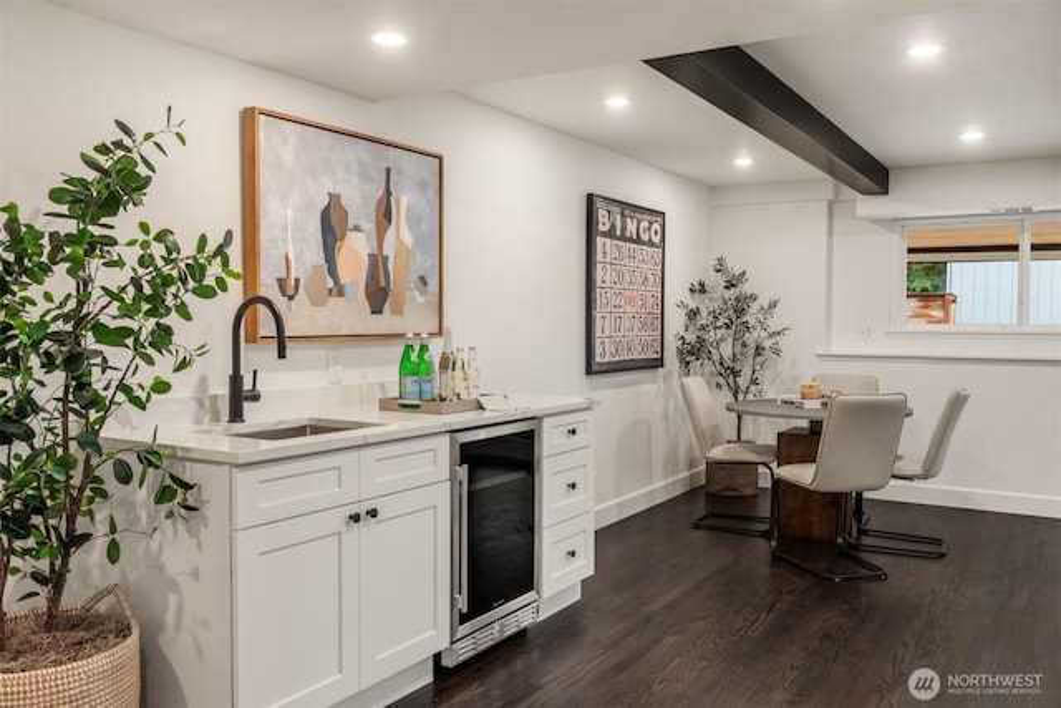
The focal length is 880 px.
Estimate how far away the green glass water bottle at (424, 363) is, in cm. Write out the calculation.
Opposite edges: (424, 333), (427, 401)
True size ≈ 25.7 cm
Size in pixels = √((427 - 424)² + (401 - 333)²) = 68 px
Distance = focal length × true size / size in pixels = 880 × 25.7 / 68 = 332.6 cm
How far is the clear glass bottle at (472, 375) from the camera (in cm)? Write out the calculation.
Opposite edges: (469, 346), (473, 397)
True size ≈ 19.9 cm
Size in pixels = √((473 - 469)² + (397 - 346)²) = 51 px
Distance = focal length × true size / size in pixels = 880 × 19.9 / 51 = 343.4 cm
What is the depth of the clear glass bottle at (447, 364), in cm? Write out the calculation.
Opposite edges: (446, 330), (445, 401)
True size ≈ 26.6 cm
Size in pixels = √((446 - 445)² + (401 - 330)²) = 71 px
Distance = focal length × true size / size in pixels = 880 × 26.6 / 71 = 329.7 cm
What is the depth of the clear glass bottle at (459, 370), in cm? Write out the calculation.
Opposite edges: (459, 347), (460, 399)
True size ≈ 19.8 cm
Size in pixels = √((460 - 459)² + (399 - 347)²) = 52 px
Distance = focal length × true size / size in pixels = 880 × 19.8 / 52 = 335.1 cm
